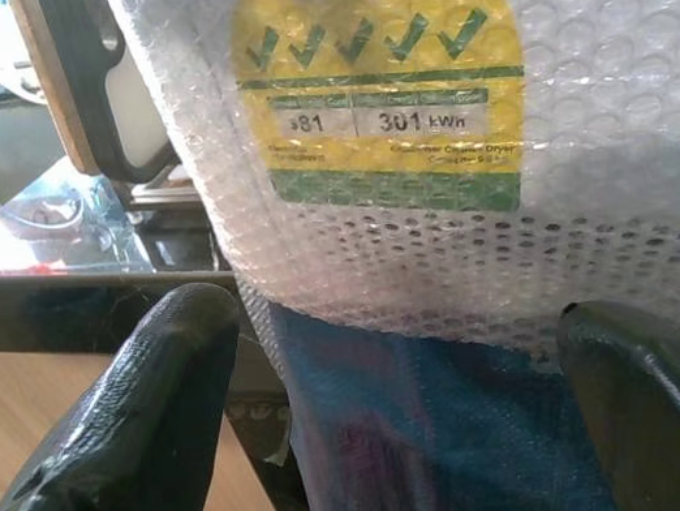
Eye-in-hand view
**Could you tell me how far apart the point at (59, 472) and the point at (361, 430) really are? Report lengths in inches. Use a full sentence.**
The Euclidean distance from the point at (59, 472) to the point at (361, 430) measures 9.7 inches.

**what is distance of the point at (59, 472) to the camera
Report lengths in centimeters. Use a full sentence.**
In this image, the depth of the point at (59, 472) is roughly 5.7 centimeters.

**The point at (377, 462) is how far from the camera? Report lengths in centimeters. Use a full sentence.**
The distance from the camera to the point at (377, 462) is 29.6 centimeters.

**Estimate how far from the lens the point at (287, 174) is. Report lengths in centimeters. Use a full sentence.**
The point at (287, 174) is at a depth of 17.6 centimeters.

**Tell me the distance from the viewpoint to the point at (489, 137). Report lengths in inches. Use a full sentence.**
In camera coordinates, the point at (489, 137) has a depth of 5.6 inches.

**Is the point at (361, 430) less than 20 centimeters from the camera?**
No.

